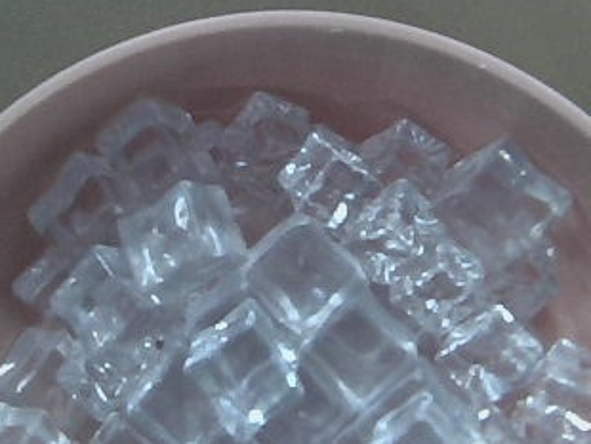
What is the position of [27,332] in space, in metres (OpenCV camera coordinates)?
(-0.076, 0.031, 0.247)

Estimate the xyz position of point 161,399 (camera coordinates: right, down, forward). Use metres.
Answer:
(-0.035, 0.046, 0.230)

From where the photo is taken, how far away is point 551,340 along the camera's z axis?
0.25 metres

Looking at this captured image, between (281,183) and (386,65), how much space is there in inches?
1.79

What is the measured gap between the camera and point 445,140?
9.30 inches

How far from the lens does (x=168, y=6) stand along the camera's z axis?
282 millimetres

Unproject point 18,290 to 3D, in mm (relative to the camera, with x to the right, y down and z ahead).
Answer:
(-78, 19, 244)

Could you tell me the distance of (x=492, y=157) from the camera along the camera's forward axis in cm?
22.3

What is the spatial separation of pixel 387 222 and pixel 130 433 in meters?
0.09

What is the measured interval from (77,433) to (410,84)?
131 millimetres

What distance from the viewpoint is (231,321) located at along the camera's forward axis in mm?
227

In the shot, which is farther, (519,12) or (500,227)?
(519,12)

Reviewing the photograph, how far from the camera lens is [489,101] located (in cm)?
20.5

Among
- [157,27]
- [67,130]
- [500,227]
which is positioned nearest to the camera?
[67,130]

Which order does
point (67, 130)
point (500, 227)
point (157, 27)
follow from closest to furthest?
point (67, 130)
point (500, 227)
point (157, 27)

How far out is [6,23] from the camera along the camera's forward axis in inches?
11.07

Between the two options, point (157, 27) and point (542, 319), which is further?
point (157, 27)

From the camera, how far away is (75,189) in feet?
0.75

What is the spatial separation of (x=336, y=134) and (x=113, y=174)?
61 millimetres

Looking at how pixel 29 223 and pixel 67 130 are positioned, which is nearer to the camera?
pixel 67 130

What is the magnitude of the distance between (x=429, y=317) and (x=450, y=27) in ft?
0.33

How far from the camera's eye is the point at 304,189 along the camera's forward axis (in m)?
0.23

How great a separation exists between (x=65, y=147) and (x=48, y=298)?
0.05 metres
